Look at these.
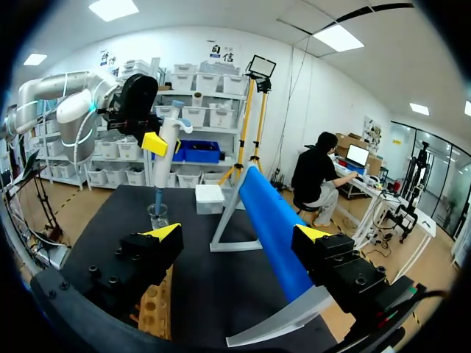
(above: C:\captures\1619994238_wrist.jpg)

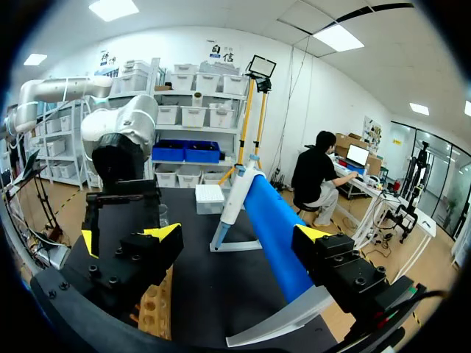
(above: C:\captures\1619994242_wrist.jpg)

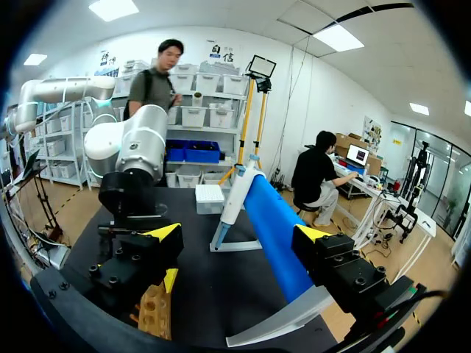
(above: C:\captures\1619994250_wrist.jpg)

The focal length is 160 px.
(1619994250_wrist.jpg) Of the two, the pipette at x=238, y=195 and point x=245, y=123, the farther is point x=245, y=123.
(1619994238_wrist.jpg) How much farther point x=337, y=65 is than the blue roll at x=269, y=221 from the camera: 191 cm.
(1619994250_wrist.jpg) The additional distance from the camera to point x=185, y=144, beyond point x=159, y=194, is 147 cm.
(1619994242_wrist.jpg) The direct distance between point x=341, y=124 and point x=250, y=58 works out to 229 cm.
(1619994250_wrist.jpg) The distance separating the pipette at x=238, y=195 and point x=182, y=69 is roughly 188 cm.
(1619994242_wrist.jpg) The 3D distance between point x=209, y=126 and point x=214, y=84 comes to 52 cm.
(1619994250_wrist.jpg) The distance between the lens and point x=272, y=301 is 26 cm.
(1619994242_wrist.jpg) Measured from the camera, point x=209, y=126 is 179 cm away.
